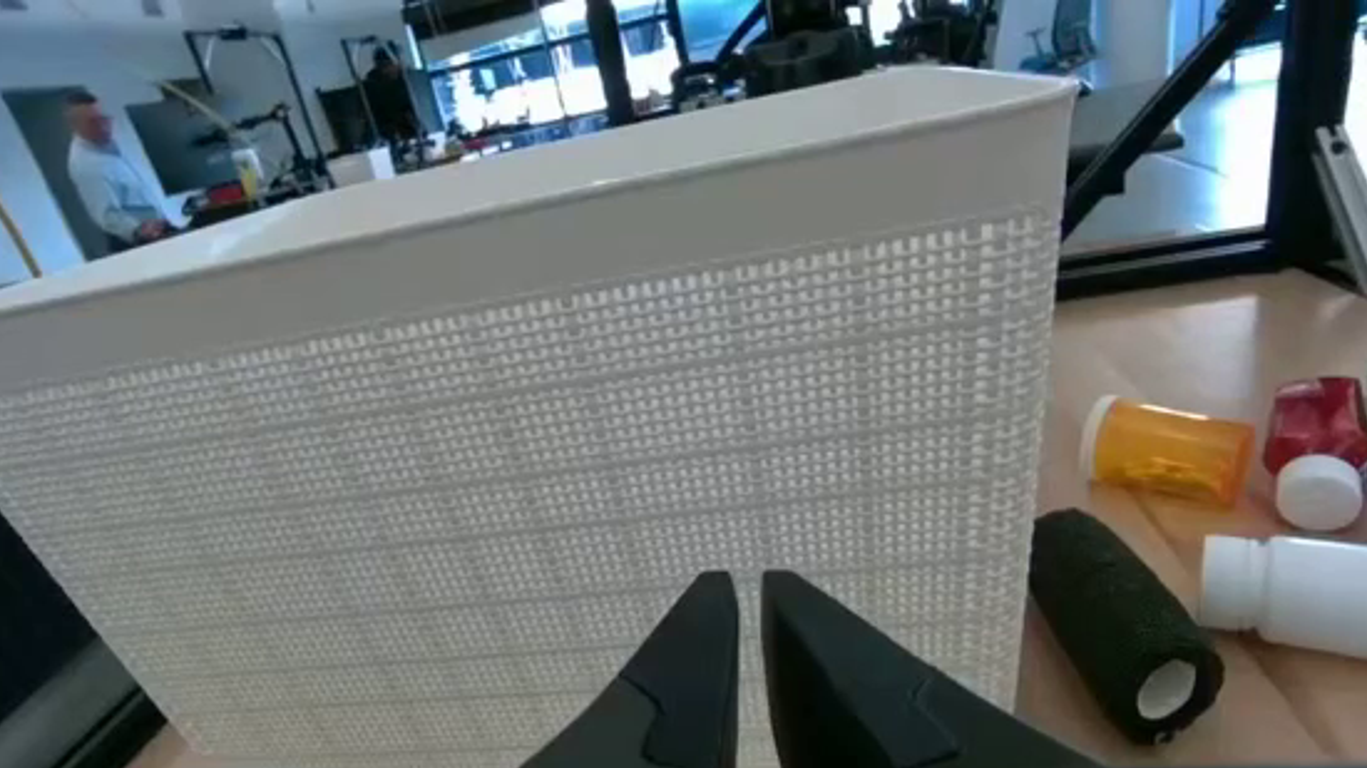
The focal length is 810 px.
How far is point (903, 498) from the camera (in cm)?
22.1
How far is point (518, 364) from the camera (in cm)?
21.0
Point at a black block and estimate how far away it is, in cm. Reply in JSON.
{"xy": [1129, 620], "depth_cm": 28.6}
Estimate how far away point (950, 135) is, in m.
0.177
